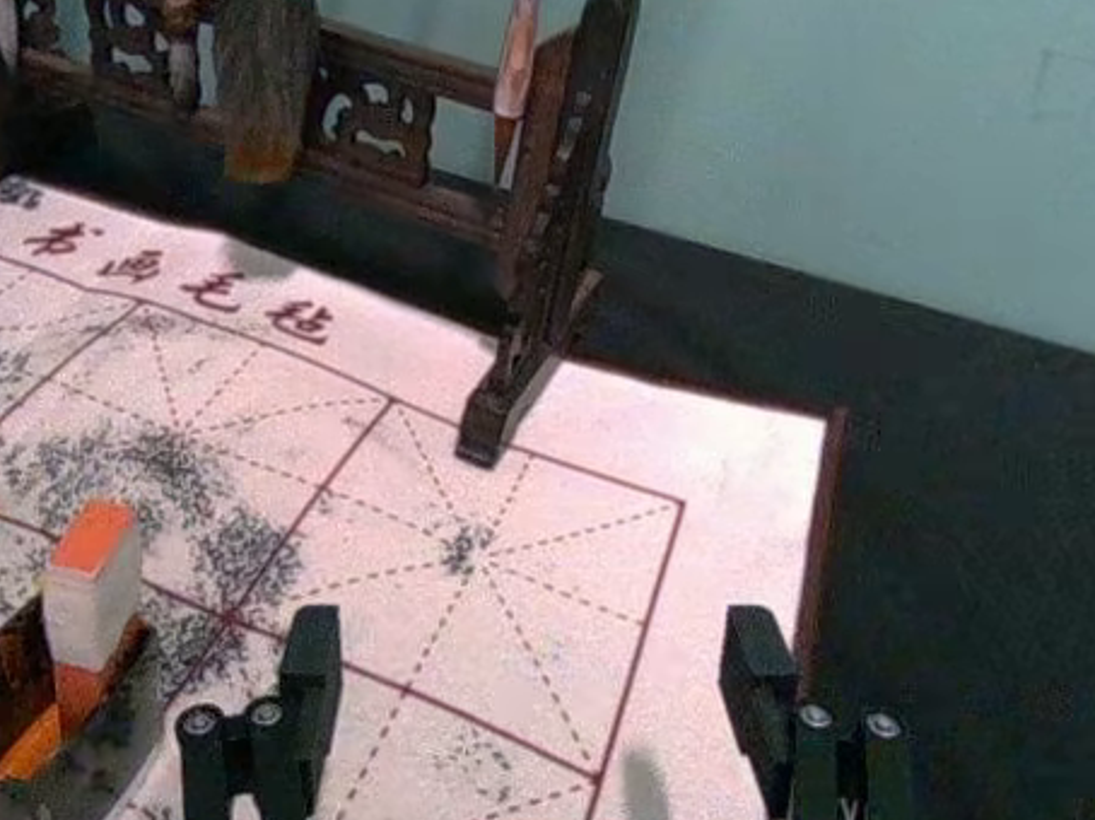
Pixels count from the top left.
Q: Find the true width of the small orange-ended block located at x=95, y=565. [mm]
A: 17 millimetres
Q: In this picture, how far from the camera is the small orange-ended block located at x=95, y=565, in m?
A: 0.162 metres
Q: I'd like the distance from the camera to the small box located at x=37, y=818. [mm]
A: 175 millimetres
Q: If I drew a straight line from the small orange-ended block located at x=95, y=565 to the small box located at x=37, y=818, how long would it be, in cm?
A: 5.4 centimetres
